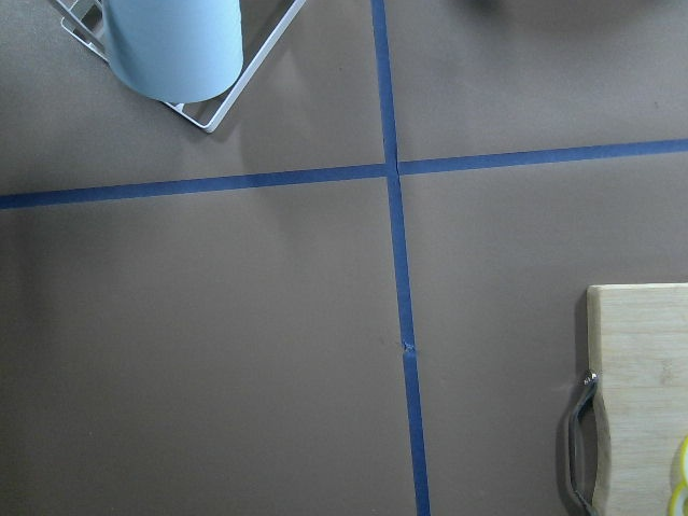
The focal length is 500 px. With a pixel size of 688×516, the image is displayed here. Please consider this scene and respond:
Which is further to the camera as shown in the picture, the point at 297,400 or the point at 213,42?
the point at 297,400

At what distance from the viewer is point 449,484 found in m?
0.369

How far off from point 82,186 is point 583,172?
0.373 meters

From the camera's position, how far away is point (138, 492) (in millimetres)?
365

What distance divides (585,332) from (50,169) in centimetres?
41.5

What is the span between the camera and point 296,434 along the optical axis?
0.368 metres

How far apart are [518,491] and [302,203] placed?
267 mm

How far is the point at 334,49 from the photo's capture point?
1.235 feet

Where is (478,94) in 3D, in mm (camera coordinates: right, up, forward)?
(101, 123, 377)

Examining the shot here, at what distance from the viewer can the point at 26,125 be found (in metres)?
0.371

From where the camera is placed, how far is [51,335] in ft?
1.204

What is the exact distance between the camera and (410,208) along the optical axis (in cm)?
37.4

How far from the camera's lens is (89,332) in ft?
1.205

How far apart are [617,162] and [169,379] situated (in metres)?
0.372

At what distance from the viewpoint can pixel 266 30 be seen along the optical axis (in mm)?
375

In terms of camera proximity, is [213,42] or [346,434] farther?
[346,434]

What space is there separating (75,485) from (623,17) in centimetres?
53.9

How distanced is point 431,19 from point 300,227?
185 mm

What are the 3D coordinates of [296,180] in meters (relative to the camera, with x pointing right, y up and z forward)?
(-0.035, 0.058, 0.373)

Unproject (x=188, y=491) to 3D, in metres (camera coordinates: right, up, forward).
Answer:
(-0.113, -0.171, 0.366)
